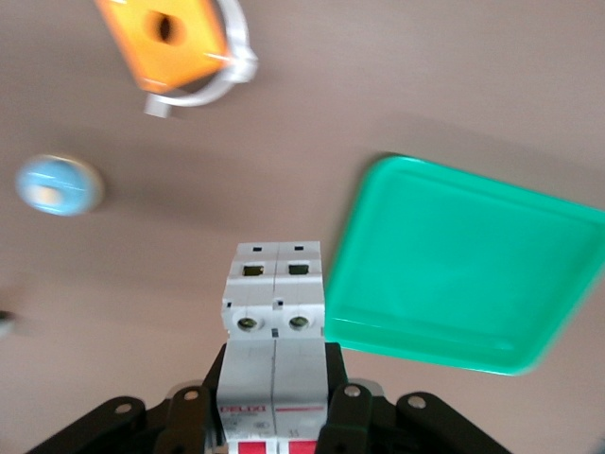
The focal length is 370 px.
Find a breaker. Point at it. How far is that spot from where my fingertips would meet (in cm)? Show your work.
Where the fingertips would meet: pixel (280, 361), depth ≈ 16.4 cm
Breaker: pixel (271, 394), depth ≈ 11.6 cm
Forward = object depth - fingertip depth = 11.6 - 16.4 = -4.8 cm
Right of the fingertips ≈ 0.0 cm
Down from the fingertips ≈ -0.7 cm
Straight-line distance = √(forward² + right² + down²) = √((-4.8)² + 0.0² + (-0.7)²) = 4.9 cm
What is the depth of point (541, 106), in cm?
39.2
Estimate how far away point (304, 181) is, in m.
0.412
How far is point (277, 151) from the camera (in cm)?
39.7
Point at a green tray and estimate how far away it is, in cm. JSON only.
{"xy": [463, 270], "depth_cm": 47.6}
